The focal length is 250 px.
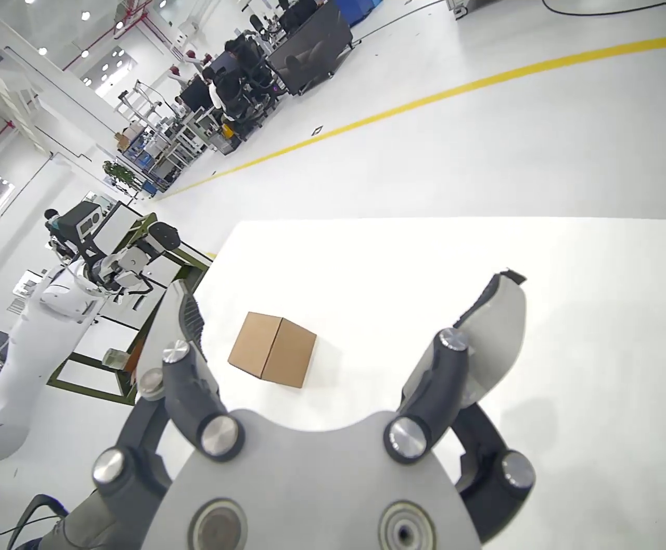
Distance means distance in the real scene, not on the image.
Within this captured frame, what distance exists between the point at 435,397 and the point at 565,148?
4.511 feet

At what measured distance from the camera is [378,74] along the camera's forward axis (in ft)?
7.65

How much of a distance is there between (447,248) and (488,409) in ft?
0.64

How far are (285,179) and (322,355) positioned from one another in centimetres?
200.5

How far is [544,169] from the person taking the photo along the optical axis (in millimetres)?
939

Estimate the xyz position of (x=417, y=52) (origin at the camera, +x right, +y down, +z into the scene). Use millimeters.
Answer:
(836, -1868, 2153)

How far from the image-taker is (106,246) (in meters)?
1.28

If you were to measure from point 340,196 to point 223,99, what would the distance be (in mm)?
2305

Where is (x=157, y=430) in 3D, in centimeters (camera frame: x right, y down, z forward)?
(-5.1, 5.3, 7.2)

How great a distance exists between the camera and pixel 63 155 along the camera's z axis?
13.769 feet

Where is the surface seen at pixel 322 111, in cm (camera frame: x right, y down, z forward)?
(-3.2, -153.0, 255.4)

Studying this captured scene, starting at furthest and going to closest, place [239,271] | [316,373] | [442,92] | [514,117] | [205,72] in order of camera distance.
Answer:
[205,72]
[442,92]
[514,117]
[239,271]
[316,373]

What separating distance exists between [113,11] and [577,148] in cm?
755.9

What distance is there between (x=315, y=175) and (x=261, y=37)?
7.666 feet

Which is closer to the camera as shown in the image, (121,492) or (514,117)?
(121,492)

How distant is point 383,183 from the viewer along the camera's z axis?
145.1cm

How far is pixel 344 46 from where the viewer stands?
2846 mm

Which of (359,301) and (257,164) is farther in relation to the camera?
(257,164)

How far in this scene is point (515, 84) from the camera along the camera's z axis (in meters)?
1.28

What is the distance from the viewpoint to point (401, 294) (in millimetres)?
344

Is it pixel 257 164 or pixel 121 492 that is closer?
pixel 121 492

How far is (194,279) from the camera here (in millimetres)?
1168

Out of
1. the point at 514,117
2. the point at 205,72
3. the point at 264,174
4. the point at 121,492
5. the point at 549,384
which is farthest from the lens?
the point at 205,72
